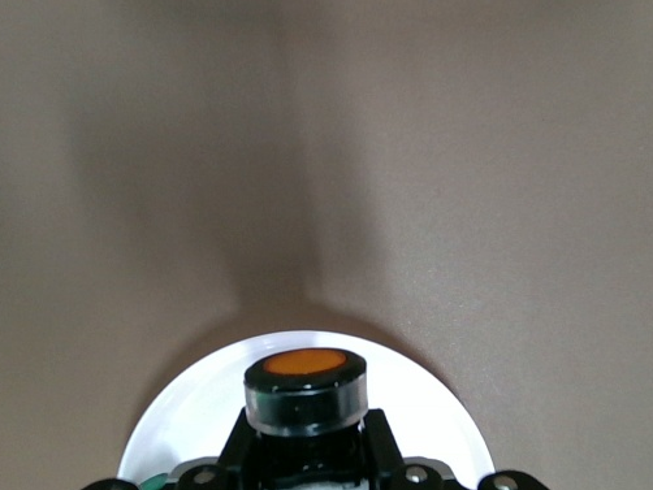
### If I'm looking through this camera, how far away is the orange switch seen at (303, 395) in meters? Format: JSON
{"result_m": 0.130}

### Straight-line distance, the surface at (220, 250) to the surface at (353, 316) in meters? Format: JSON
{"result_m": 0.072}

### Say whether the surface at (420, 0) is located less than 0.11 m from the camera that shot this. Format: JSON
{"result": false}

### need distance the orange switch seen at (303, 395) to the surface at (122, 226)
Measure in meters. Format: JSON
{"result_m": 0.157}

### camera to the surface at (220, 250) distance pls
Measure in meters. Format: JSON
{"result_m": 0.247}

### Distance of the surface at (85, 108) from the lens in meters? Format: JSON
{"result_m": 0.245}

### How far off is the surface at (122, 226) from whoever took this picture in meters? Format: JSON
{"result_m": 0.247}

